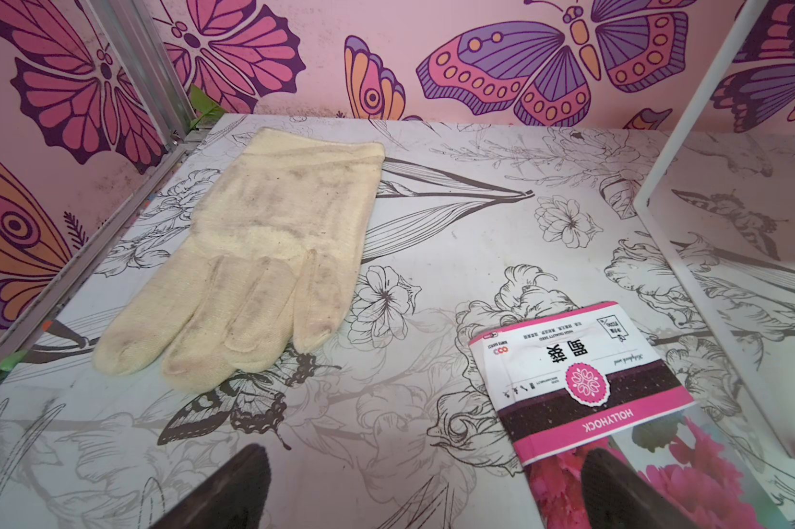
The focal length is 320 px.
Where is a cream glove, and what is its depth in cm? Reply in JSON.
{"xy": [258, 278], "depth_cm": 21.2}
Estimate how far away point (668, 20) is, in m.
0.344
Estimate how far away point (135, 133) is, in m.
0.358
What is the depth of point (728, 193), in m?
0.315
